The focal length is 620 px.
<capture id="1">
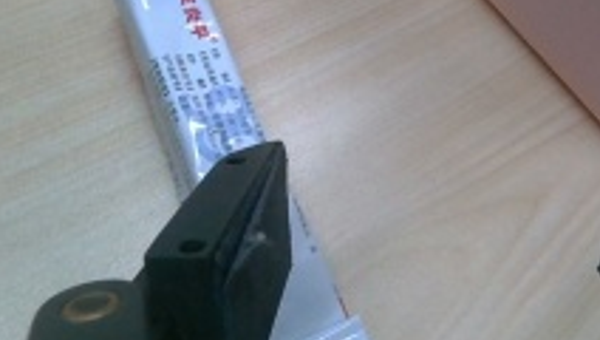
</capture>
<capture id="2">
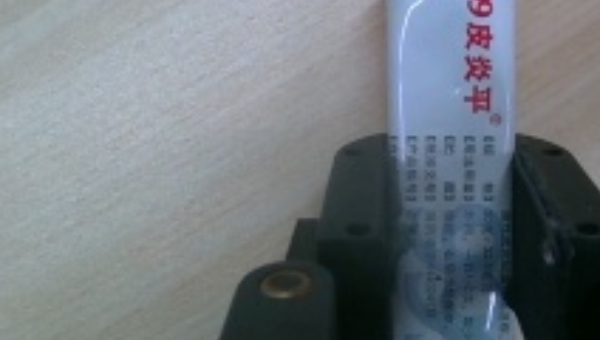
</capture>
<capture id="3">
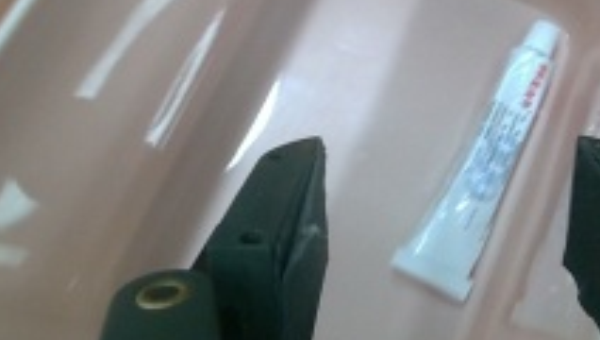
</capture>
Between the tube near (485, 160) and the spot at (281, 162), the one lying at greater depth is the tube near (485, 160).
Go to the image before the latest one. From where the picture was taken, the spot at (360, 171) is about ninety millimetres away.
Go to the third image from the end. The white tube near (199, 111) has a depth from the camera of one hundred fifty millimetres.
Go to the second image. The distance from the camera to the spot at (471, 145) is ninety-one millimetres.
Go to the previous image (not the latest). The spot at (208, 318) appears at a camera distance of one hundred eighteen millimetres.
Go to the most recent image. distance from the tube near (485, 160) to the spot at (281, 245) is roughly one hundred ninety-four millimetres
